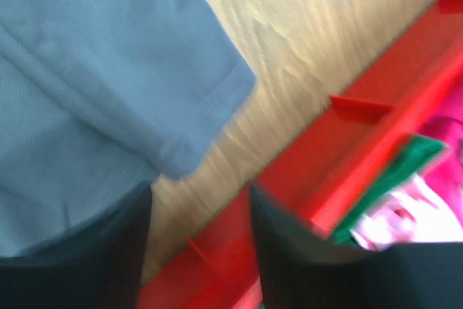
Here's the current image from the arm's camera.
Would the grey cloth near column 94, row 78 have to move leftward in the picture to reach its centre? no
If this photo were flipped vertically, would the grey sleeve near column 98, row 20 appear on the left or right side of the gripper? left
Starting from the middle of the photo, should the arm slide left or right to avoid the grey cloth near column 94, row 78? right
